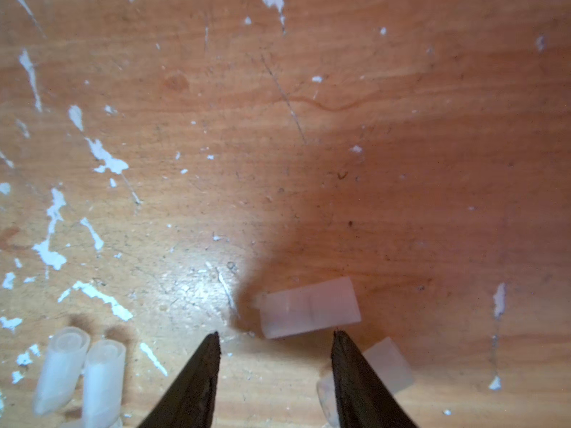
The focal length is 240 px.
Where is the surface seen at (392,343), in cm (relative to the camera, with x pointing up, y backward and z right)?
(-4.8, -9.9, 4.2)

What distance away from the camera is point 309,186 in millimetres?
93

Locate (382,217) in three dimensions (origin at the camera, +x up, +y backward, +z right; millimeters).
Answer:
(-1, -92, 36)

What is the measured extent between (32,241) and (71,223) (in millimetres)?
24

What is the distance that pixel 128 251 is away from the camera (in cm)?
10.6

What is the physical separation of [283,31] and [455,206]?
8.4 centimetres

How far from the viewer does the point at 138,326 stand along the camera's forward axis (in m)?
0.113

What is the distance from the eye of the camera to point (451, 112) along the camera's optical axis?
0.273ft

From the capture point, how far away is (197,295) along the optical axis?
0.350 ft

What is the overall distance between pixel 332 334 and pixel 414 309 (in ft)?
0.110

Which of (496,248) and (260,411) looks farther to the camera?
(260,411)

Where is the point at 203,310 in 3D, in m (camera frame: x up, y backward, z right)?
(-0.040, -0.108, -0.037)

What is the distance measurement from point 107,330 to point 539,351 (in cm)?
18.2

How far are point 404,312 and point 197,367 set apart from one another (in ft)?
0.255

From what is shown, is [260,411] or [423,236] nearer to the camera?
[423,236]

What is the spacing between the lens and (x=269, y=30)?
0.274ft

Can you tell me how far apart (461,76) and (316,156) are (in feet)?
0.173

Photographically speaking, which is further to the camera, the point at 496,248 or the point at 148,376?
the point at 148,376

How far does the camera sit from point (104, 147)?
0.098m

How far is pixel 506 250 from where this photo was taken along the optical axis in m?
0.090

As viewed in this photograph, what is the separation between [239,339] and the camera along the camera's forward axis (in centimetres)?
10.8
